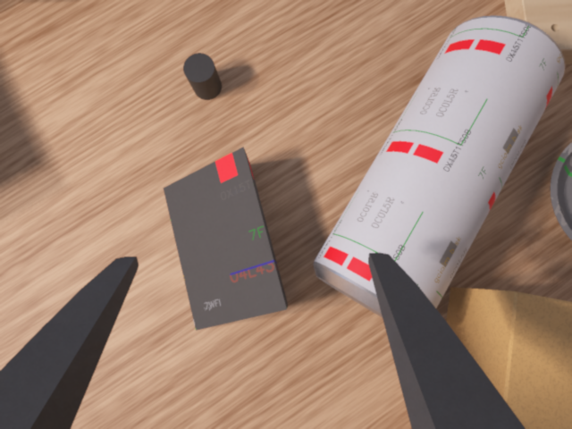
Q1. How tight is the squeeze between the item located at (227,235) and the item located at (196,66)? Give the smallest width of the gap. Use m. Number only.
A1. 0.040

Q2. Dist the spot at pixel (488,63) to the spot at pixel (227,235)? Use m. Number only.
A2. 0.131

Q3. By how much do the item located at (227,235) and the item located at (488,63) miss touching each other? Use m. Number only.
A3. 0.016

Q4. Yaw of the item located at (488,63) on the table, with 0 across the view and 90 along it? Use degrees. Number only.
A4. 59

